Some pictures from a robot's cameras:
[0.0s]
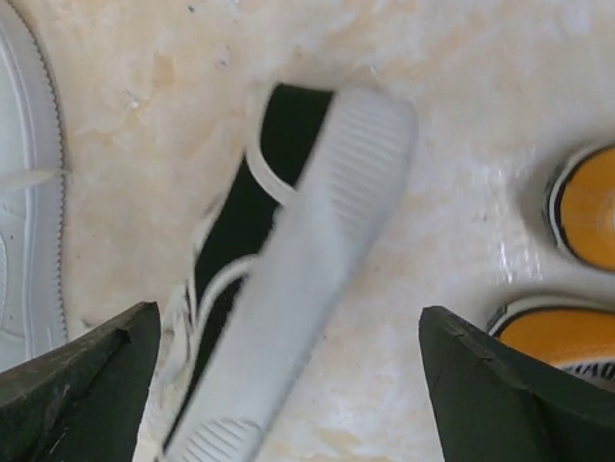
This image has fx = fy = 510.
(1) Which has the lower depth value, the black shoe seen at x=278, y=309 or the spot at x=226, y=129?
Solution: The black shoe seen at x=278, y=309
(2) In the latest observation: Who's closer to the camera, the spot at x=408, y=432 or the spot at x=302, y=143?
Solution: The spot at x=302, y=143
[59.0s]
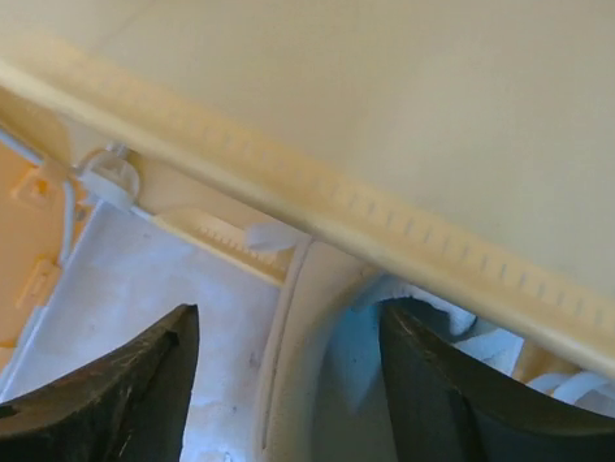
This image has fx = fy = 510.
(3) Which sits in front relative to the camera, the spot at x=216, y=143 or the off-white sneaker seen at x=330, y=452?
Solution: The spot at x=216, y=143
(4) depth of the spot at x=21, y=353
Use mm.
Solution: 239 mm
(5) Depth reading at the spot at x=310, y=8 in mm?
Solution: 106 mm
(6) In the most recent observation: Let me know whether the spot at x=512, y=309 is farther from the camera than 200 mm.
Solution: No
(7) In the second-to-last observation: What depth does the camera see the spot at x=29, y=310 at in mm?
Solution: 285 mm
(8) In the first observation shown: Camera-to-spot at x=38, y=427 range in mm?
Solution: 78 mm
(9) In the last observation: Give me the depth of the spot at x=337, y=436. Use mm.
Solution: 156 mm
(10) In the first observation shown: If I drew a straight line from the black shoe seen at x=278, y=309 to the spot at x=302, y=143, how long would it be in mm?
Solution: 70 mm
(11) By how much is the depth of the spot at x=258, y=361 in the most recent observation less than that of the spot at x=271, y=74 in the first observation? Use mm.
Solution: 42 mm
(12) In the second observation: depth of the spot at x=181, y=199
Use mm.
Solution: 254 mm
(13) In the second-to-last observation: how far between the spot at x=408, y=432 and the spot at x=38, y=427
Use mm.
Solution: 255 mm
